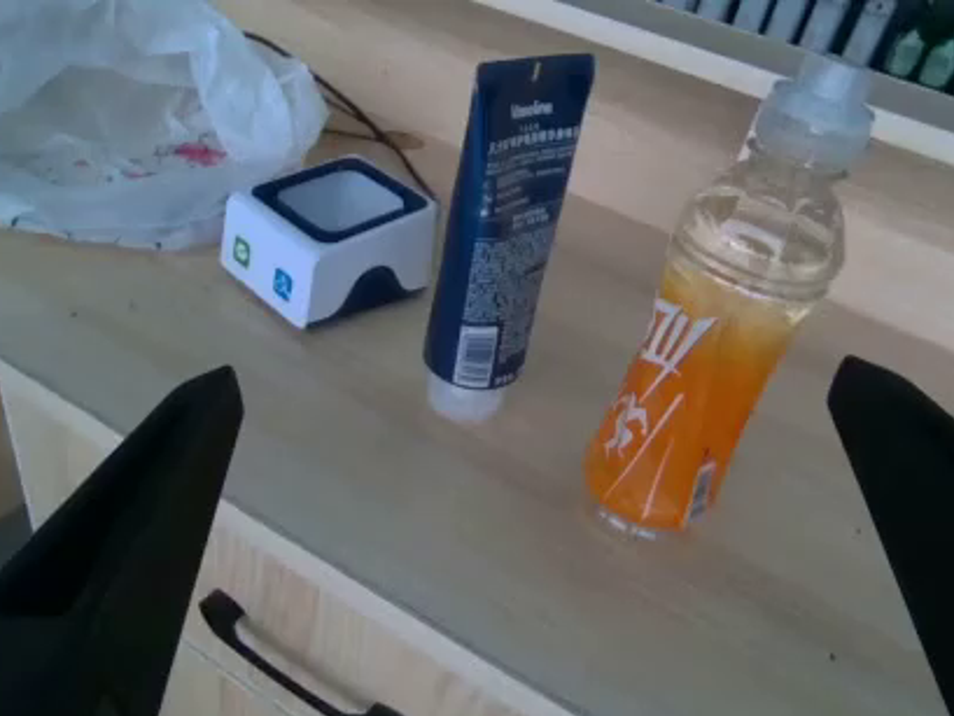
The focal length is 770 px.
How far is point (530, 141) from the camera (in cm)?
35.5
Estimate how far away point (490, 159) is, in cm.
34.3
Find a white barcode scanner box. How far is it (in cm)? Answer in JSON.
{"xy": [330, 236], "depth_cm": 46.9}
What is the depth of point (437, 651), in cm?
34.4
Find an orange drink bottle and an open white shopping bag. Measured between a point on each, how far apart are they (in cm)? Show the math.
Orange drink bottle: pixel (714, 313), depth: about 31.4 cm
Open white shopping bag: pixel (68, 117), depth: about 65.7 cm
Difference in the image plane: about 50.3 cm
Depth difference = 65.7 - 31.4 = 34.3 cm
Distance = sqrt(difference in the image plane^2 + depth difference^2) = sqrt(50.3^2 + 34.3^2) = 60.9 cm
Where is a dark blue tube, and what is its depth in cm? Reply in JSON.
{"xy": [504, 220], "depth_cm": 36.7}
